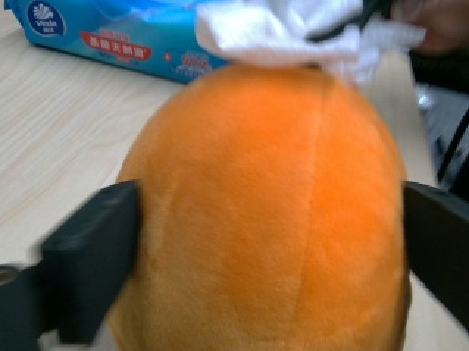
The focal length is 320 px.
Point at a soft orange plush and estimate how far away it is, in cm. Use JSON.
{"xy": [263, 162], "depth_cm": 7.2}
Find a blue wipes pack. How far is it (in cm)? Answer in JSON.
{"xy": [133, 34], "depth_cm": 25.3}
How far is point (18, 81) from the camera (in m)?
0.255
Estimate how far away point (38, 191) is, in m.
0.193
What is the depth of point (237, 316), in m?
0.065
